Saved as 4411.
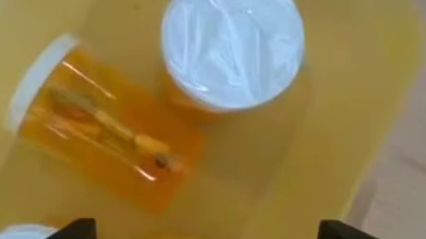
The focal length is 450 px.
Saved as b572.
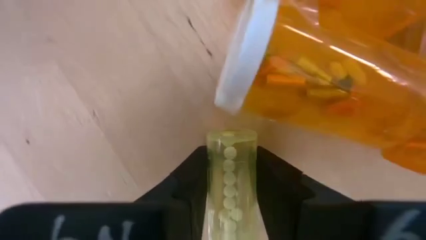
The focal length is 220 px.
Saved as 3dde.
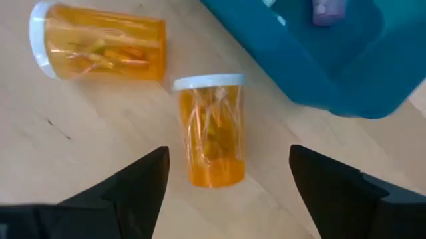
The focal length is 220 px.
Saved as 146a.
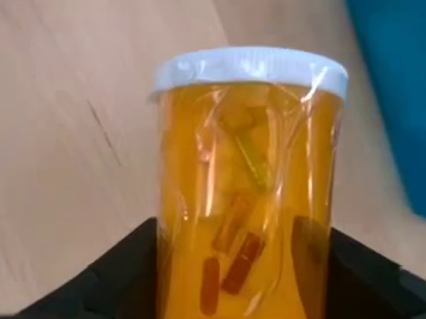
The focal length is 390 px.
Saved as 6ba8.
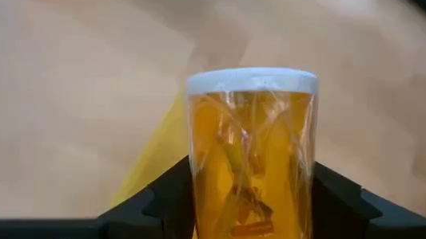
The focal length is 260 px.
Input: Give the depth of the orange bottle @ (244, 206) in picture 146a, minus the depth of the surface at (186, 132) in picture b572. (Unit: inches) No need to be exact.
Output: -1 inch
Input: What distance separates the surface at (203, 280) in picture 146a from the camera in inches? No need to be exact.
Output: approximately 3 inches
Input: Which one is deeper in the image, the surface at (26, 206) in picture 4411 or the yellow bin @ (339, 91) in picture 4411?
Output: the yellow bin @ (339, 91) in picture 4411
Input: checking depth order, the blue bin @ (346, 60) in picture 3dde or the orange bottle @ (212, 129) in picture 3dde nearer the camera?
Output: the orange bottle
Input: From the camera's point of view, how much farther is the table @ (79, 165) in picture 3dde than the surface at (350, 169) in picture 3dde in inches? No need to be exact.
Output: approximately 3 inches
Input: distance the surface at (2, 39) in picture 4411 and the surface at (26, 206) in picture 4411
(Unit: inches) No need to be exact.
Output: approximately 3 inches
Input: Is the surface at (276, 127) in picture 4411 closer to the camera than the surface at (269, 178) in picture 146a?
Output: no
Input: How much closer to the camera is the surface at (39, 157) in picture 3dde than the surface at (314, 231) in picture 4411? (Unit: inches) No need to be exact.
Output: 2 inches
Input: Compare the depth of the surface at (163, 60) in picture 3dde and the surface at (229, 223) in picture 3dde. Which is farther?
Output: the surface at (229, 223) in picture 3dde
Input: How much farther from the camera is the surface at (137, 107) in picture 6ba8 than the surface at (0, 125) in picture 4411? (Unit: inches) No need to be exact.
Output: 2 inches
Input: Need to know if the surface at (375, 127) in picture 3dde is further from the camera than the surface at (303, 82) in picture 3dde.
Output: yes
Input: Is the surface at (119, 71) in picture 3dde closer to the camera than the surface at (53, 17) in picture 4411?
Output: yes
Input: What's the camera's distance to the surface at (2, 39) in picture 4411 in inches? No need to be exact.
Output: approximately 8 inches
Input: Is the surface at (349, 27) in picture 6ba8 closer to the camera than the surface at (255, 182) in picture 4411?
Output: no
